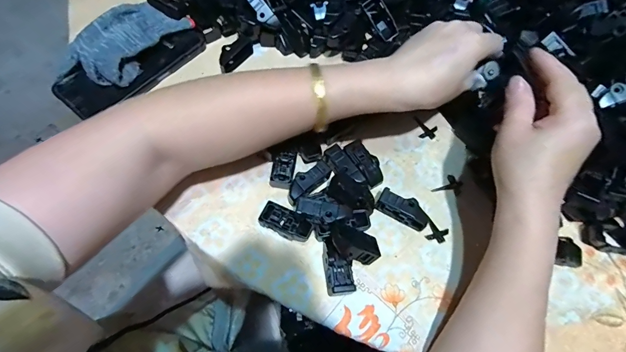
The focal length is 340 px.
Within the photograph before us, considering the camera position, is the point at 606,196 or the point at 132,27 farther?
the point at 132,27

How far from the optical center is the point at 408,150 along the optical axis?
1.214 ft

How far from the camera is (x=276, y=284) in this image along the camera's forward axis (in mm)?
303

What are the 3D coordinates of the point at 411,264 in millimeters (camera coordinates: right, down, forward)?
(90, 82, 316)

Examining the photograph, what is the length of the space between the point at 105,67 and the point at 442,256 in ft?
1.275

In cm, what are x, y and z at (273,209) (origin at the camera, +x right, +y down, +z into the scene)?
(-3.7, 3.1, 31.3)

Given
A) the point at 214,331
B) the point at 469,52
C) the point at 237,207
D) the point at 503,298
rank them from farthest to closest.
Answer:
the point at 214,331
the point at 237,207
the point at 469,52
the point at 503,298

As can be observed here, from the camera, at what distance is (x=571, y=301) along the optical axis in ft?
1.018

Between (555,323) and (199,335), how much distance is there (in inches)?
17.40

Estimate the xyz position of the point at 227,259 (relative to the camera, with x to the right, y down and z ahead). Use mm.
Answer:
(-78, 76, 308)

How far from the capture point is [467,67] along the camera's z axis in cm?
29.2

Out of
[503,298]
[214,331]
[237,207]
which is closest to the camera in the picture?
[503,298]

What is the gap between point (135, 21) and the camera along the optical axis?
37.9 centimetres

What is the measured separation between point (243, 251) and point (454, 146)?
0.808 ft

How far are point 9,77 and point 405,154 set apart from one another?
6.356 feet

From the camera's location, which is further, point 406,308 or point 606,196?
point 606,196

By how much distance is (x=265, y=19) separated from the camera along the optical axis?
38.6cm

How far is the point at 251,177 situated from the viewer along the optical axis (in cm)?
34.3

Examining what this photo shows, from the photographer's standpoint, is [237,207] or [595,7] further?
[595,7]

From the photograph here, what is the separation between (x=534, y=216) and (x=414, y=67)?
14.4cm

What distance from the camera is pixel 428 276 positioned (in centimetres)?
31.2

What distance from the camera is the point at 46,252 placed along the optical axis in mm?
198

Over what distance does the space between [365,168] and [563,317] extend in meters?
0.216
